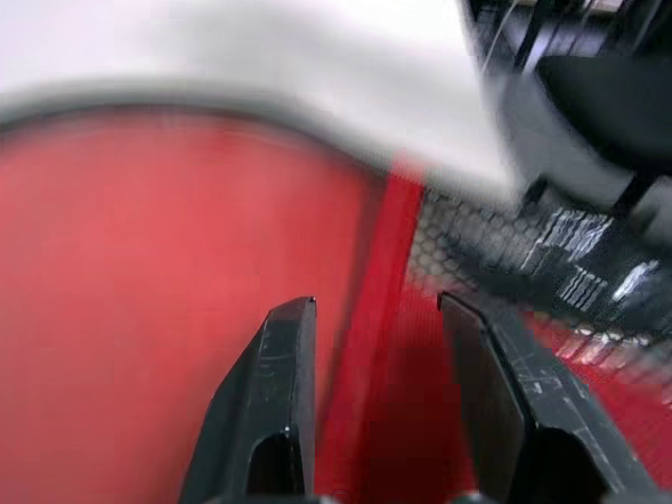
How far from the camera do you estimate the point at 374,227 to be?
133 millimetres

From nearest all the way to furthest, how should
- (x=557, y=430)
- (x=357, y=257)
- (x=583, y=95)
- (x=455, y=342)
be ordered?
(x=557, y=430) → (x=455, y=342) → (x=357, y=257) → (x=583, y=95)

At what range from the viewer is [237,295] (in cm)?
12.1

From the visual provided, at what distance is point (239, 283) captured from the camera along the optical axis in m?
0.123

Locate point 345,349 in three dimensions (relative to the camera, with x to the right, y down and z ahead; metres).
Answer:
(0.002, 0.023, 0.105)

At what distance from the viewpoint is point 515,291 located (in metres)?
0.113

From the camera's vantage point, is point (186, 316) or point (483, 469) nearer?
point (483, 469)

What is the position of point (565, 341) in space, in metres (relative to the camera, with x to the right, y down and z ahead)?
(0.055, 0.022, 0.107)

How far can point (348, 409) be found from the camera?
9.6 centimetres

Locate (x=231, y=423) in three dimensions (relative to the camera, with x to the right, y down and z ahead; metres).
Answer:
(-0.015, 0.024, 0.062)

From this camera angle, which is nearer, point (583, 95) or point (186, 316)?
point (186, 316)

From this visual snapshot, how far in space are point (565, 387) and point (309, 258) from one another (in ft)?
0.255

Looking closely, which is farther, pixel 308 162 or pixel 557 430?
pixel 308 162

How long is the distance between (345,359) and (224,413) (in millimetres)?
42

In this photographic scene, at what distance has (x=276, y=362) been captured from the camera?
7.1cm

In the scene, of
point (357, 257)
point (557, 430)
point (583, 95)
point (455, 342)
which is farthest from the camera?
point (583, 95)

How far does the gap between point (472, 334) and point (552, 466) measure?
2.4 cm

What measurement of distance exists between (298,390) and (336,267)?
0.061 meters

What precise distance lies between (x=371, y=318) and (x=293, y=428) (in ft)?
0.170

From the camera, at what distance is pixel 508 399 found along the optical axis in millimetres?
66

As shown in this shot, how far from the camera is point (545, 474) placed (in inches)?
2.44

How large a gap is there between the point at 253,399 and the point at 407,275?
0.066 meters

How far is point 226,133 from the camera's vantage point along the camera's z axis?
0.160 m
